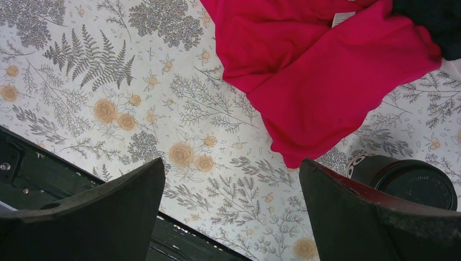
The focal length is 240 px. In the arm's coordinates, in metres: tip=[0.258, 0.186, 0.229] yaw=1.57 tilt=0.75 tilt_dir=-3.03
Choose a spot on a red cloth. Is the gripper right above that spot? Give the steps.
Red cloth: pixel (316, 73)
Where the gripper would land: (247, 126)
Offset right in the image: about 0.095 m
Offset up in the image: about 0.078 m
Image right, in the arm's axes = (cos(yaw), sin(yaw)) = (cos(1.57), sin(1.57)) = (0.001, 1.000)
Image up, in the arm's axes = (-sin(yaw), cos(yaw)) = (-1.000, 0.001)
Move = offset right * image right + offset up * image up = 0.095 * (0.001, 1.000) + 0.078 * (-1.000, 0.001) = (-0.078, 0.095) m
New position = tip + move = (0.258, 0.186) + (-0.078, 0.095) = (0.180, 0.281) m
Distance to move = sqrt((-0.078)^2 + 0.095^2) = 0.123 m
Lined up (within 0.02 m)? 0.123 >= 0.02, so no
